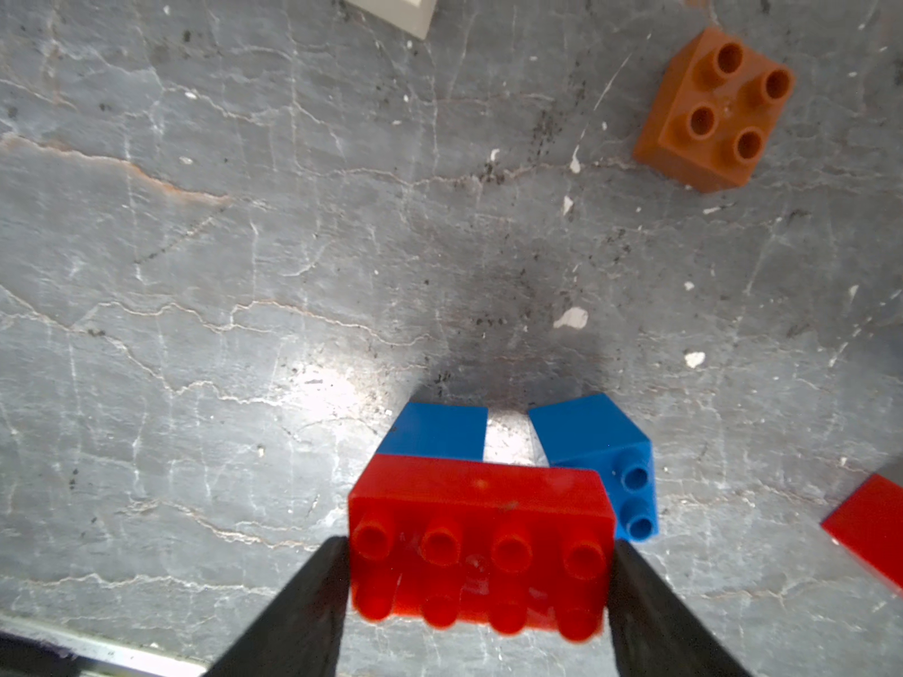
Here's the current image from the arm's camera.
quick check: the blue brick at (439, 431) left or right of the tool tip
Left
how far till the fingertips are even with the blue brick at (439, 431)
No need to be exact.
0.04 meters
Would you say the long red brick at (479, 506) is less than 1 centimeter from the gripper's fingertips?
Nope
